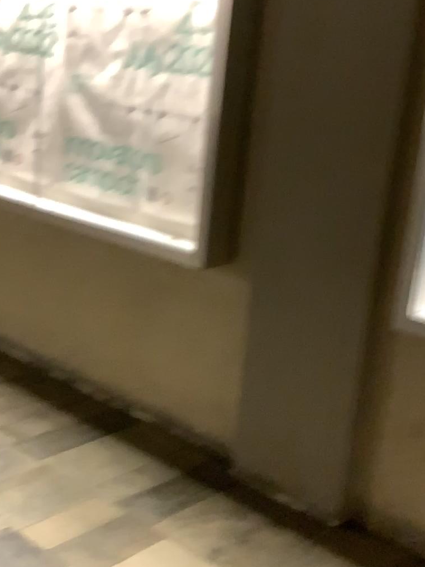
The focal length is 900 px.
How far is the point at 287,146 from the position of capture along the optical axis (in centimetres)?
286

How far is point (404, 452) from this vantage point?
2817mm

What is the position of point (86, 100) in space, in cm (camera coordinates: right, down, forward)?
(-49, -70, 347)

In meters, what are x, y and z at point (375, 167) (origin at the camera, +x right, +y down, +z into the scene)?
(0.48, -0.34, 2.69)

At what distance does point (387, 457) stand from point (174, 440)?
0.90 metres

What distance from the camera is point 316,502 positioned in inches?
116

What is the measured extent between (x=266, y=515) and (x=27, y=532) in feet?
2.63

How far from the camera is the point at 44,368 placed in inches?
153

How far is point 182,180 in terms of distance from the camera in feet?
10.6

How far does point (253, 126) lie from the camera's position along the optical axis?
299cm

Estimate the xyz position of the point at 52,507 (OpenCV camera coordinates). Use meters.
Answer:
(-0.53, 0.74, 2.92)

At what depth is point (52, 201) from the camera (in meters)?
3.68

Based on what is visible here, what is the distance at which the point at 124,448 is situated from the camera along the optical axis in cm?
339

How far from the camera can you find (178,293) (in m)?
3.35
